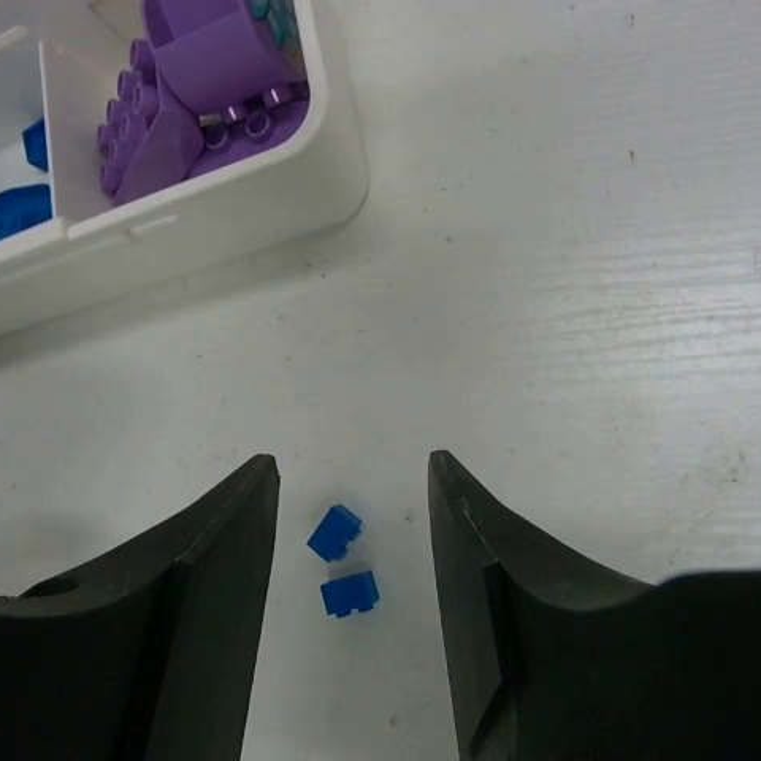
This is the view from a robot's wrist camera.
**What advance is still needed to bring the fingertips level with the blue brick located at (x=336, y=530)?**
That'd be 12 millimetres.

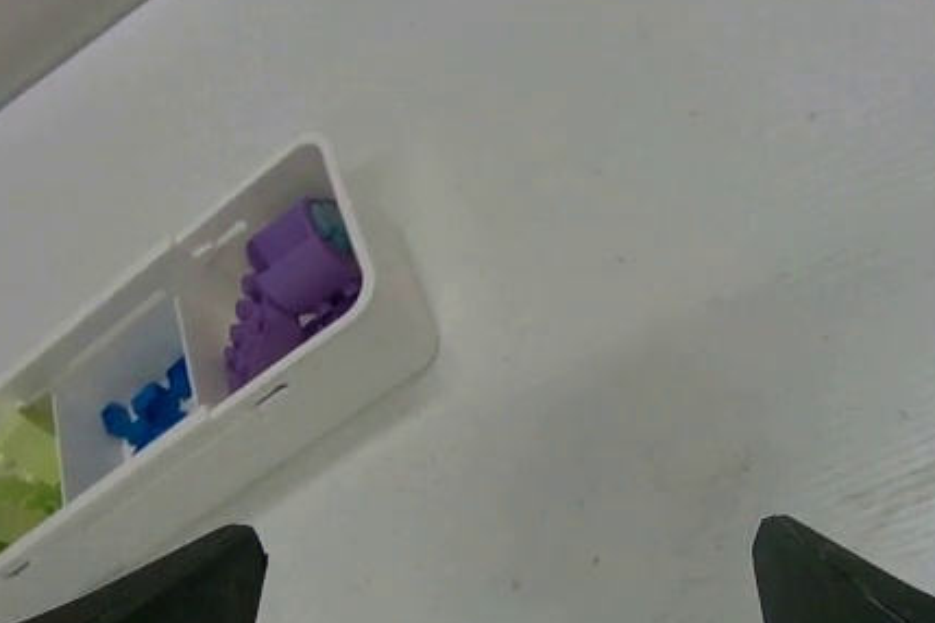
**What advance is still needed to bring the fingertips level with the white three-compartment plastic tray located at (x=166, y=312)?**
That'd be 215 millimetres.

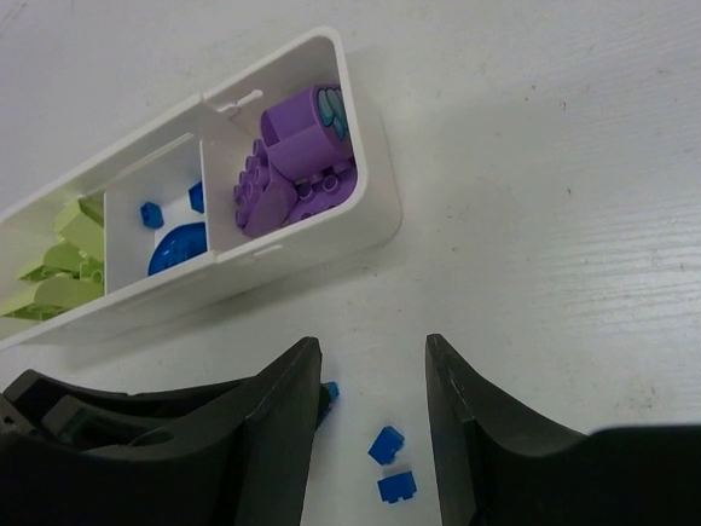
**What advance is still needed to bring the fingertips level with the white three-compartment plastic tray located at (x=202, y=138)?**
That'd be 162 millimetres.

